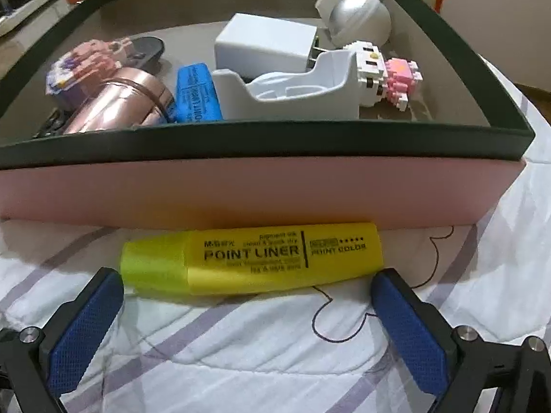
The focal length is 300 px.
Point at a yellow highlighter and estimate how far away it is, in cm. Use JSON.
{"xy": [254, 258], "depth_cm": 10.2}
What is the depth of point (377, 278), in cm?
9.4
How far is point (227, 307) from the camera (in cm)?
10.2
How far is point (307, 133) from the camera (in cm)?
7.3
